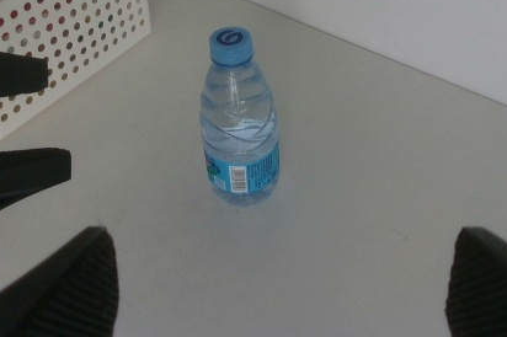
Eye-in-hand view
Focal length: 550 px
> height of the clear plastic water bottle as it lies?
about 0.162 m
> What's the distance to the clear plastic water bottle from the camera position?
about 0.428 m
